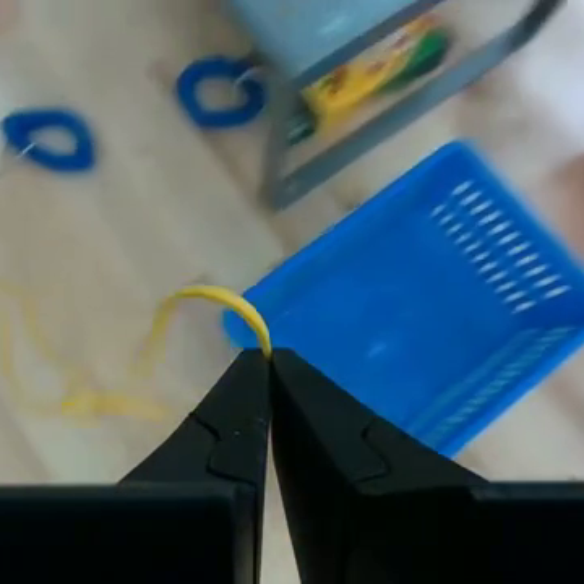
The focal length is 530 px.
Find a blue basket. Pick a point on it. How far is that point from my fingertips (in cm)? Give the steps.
Where the fingertips would meet: pixel (279, 378), depth ≈ 10.9 cm
Blue basket: pixel (437, 302), depth ≈ 30.0 cm
Forward = object depth - fingertip depth = 30.0 - 10.9 = 19.1 cm
Right of the fingertips ≈ 10.9 cm
Down from the fingertips ≈ -1.0 cm
Distance = √(forward² + right² + down²) = √(19.1² + 10.9² + (-1.0)²) = 22.0 cm
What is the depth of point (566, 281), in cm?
25.9
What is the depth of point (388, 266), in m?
0.305
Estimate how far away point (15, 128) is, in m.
0.324
